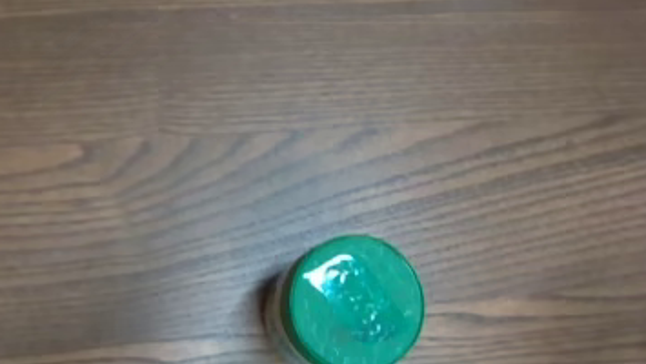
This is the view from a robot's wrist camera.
Query: Measure the width of the jar from the image. (in mm)
Result: 68 millimetres
